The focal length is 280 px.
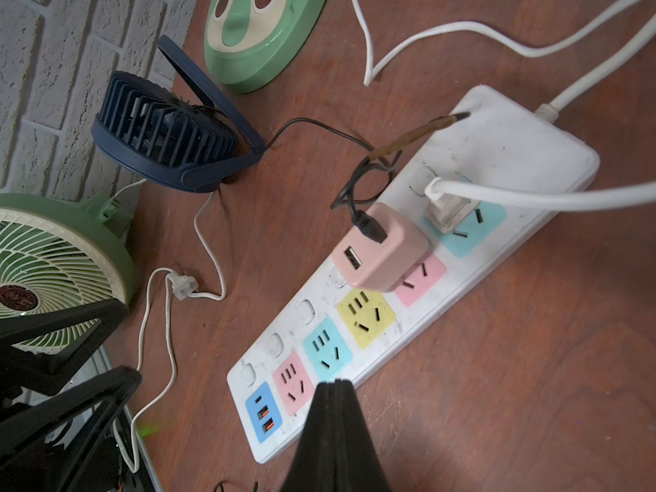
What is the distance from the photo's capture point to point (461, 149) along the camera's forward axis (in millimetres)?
161

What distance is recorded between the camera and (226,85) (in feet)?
1.161

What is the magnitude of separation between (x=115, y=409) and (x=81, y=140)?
542 millimetres

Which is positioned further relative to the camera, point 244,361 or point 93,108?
point 93,108

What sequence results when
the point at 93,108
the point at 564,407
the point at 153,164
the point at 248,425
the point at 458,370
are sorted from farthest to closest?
the point at 93,108, the point at 153,164, the point at 248,425, the point at 458,370, the point at 564,407

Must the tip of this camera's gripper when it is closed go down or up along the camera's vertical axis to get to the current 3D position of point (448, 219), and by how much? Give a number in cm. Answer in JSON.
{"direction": "up", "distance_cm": 6.4}

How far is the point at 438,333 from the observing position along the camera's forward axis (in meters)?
0.187

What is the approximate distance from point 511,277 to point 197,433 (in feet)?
1.231

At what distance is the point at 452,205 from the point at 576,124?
83mm

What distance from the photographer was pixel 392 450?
0.199 meters

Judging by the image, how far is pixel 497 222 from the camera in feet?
0.486

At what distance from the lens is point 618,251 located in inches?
5.39

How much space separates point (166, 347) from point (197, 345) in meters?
0.084

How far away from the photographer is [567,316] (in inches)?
5.79

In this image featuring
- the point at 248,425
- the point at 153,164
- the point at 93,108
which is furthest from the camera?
the point at 93,108

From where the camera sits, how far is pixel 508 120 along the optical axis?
0.485 ft

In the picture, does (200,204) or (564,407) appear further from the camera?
(200,204)

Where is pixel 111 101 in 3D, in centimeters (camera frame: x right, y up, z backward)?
(-20.1, 12.6, -26.4)

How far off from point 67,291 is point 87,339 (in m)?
0.308

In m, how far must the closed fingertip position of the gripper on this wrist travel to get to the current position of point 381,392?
0.130

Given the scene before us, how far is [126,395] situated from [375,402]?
163 millimetres

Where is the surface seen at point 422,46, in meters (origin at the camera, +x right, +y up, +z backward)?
(0.075, 0.146, -0.212)

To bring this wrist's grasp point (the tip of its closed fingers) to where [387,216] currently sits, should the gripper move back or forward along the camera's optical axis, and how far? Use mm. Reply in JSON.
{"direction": "forward", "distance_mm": 42}

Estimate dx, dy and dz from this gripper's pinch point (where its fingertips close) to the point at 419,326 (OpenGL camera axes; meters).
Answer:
(0.053, 0.003, -0.075)

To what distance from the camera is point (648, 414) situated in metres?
0.127

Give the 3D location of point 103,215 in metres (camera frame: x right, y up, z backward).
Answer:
(-0.352, 0.044, -0.449)
